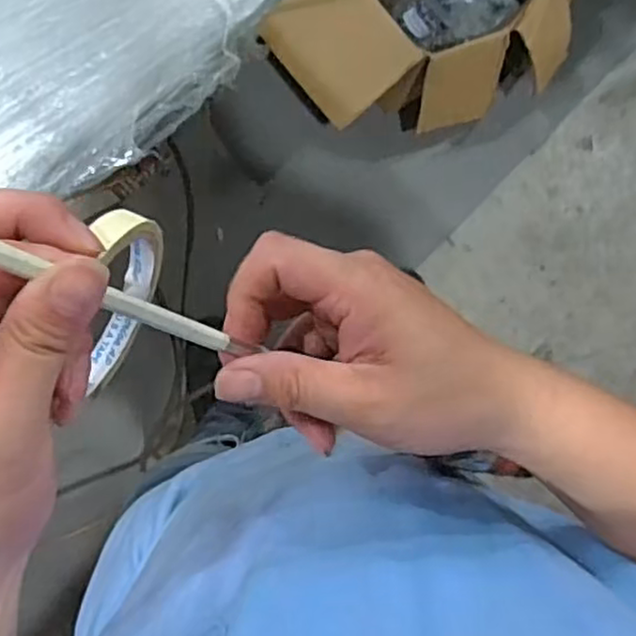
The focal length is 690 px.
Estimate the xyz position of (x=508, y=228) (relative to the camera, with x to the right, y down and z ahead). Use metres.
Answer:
(0.391, -0.186, 1.421)

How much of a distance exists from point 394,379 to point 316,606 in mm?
98

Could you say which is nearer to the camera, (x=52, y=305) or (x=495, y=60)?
(x=52, y=305)

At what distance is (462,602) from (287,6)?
3.600ft

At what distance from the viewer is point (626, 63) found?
1.46 m

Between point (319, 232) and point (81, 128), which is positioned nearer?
point (81, 128)

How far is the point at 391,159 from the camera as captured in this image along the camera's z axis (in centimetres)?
138.1

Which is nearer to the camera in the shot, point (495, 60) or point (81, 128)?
point (81, 128)

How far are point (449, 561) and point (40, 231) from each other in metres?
0.21

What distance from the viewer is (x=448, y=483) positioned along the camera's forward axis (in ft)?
1.23

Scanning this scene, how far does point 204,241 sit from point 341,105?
38.8cm

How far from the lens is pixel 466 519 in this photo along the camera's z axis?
33.4cm

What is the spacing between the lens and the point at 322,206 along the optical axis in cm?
139.8

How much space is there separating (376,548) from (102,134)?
438mm

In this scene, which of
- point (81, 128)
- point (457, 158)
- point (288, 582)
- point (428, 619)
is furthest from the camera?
point (457, 158)

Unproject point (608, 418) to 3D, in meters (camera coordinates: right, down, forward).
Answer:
(0.122, 0.042, 0.298)

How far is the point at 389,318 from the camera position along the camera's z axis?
26.8cm

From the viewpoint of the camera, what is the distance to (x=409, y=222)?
1.41 meters

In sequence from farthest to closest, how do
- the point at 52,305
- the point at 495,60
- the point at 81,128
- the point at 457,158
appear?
the point at 457,158, the point at 495,60, the point at 81,128, the point at 52,305

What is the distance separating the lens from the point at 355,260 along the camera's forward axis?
272mm

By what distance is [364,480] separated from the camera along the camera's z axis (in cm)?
36.3

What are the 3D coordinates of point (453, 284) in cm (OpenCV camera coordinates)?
(27.7, -7.2, 142.5)

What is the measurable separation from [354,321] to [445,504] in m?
0.13
